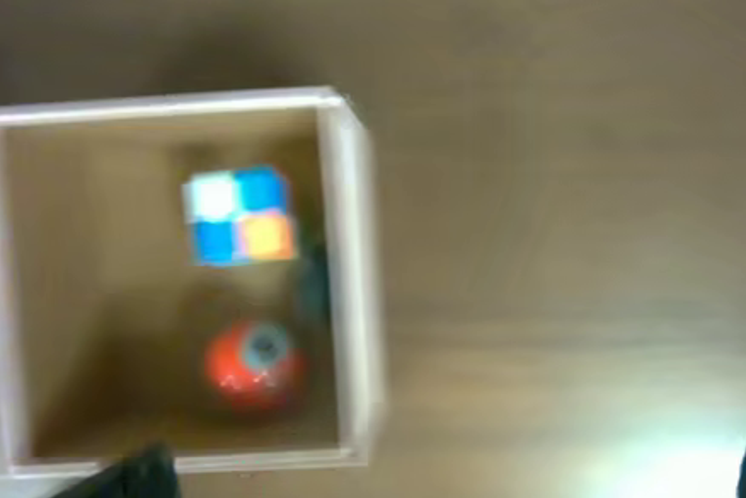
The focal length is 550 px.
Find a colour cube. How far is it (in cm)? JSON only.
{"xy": [235, 198], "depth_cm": 32.8}
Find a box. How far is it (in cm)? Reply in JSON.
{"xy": [103, 309], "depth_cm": 37.9}
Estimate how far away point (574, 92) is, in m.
0.380
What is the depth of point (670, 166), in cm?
38.2
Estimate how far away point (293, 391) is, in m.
0.375
